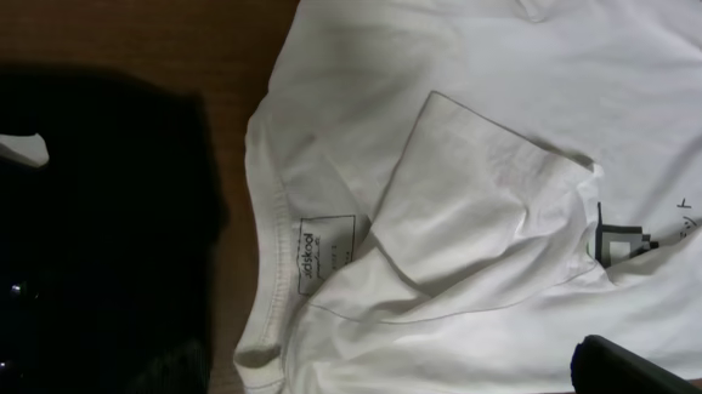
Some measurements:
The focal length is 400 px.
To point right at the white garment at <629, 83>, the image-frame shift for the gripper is up.
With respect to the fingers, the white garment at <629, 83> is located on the right.
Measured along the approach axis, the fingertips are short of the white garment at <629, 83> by 0.28 metres.
